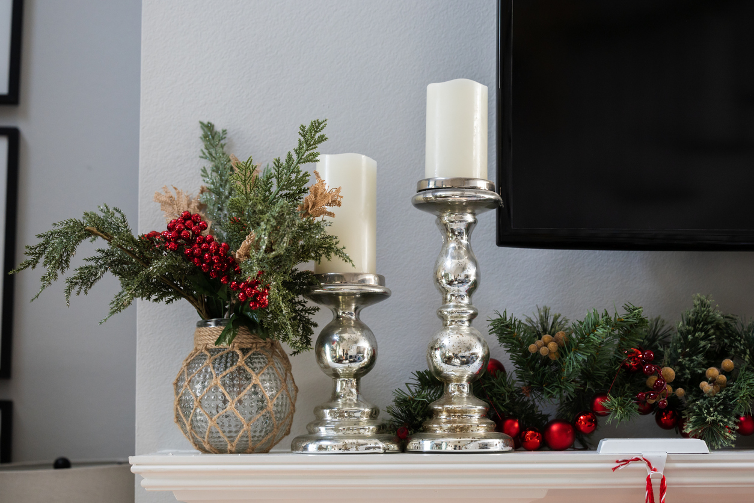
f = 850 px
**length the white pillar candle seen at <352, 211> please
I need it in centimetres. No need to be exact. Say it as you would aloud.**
Fifteen centimetres

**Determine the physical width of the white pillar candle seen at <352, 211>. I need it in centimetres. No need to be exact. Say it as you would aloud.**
Seven centimetres

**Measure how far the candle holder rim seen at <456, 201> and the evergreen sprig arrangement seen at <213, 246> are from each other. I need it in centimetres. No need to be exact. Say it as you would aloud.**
Thirty-one centimetres

